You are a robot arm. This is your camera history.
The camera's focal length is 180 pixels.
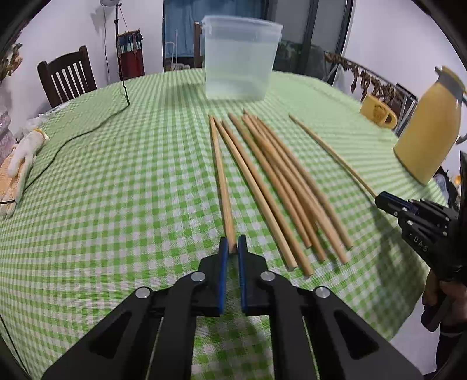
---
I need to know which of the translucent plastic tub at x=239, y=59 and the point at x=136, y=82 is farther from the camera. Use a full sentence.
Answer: Of the two, the translucent plastic tub at x=239, y=59 and the point at x=136, y=82, the farther is the point at x=136, y=82.
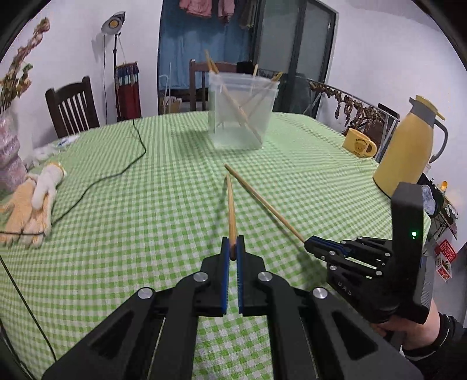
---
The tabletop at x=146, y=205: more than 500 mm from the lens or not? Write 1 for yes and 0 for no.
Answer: 0
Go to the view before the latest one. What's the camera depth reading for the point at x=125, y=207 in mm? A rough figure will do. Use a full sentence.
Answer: The distance between the lens and the point at x=125, y=207 is 151 mm.
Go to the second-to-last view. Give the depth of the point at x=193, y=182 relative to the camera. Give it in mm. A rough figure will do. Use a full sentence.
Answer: Seen from the camera, the point at x=193, y=182 lies at a depth of 176 mm.
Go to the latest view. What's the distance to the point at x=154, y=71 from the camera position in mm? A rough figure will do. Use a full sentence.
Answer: The estimated depth of the point at x=154, y=71 from the camera is 1354 mm.
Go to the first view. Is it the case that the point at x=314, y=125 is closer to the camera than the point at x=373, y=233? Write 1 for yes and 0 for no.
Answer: 0
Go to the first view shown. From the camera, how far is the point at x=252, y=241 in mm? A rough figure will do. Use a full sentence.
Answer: In camera coordinates, the point at x=252, y=241 has a depth of 143 mm.
